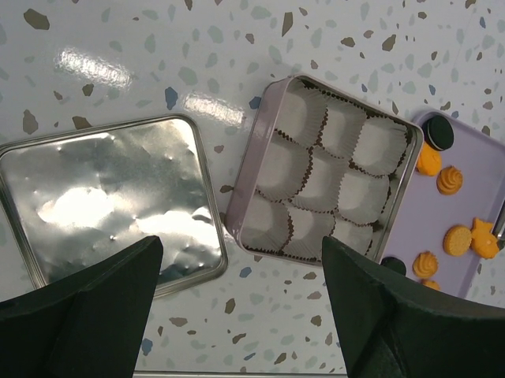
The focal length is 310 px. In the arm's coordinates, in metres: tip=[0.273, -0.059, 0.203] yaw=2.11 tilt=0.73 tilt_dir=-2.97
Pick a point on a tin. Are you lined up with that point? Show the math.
Tin: pixel (252, 157)
Spot straight below the gripper: (192, 185)
Offset right in the picture: about 0.058 m
Offset up in the picture: about 0.031 m
Picture right, in the arm's axes = (cos(yaw), sin(yaw)) = (cos(2.11), sin(2.11)) = (-0.513, 0.858)
Picture up, in the arm's axes = (-sin(yaw), cos(yaw)) = (-0.858, -0.513)
Move = offset right * picture right + offset up * picture up = 0.058 * (-0.513, 0.858) + 0.031 * (-0.858, -0.513) = (-0.056, 0.034) m
New position = tip + move = (0.273, -0.059) + (-0.056, 0.034) = (0.217, -0.025) m
Length of the move = sqrt((-0.056)^2 + 0.034^2) = 0.066 m
Lined up (within 0.02 m)? 0.066 >= 0.02, so no
